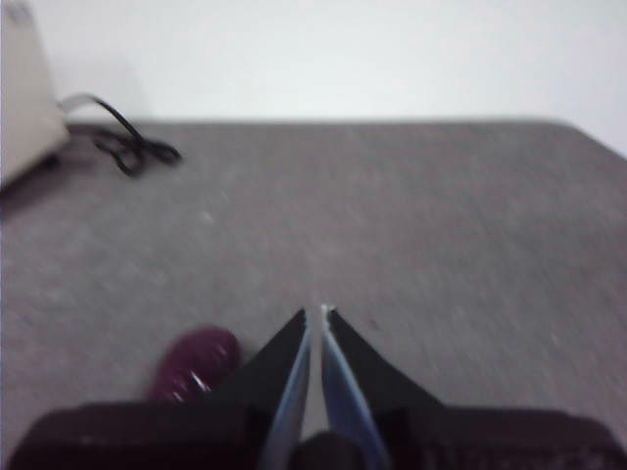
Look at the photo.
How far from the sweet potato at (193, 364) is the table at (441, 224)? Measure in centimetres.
Around 29.8cm.

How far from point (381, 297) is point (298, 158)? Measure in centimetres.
Around 32.2cm.

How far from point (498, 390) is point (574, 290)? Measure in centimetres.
Around 13.7cm.

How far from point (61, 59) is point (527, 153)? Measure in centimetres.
Around 75.3cm.

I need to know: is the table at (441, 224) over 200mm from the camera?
Yes

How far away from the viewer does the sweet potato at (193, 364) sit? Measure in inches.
The sweet potato at (193, 364) sits about 9.3in away.

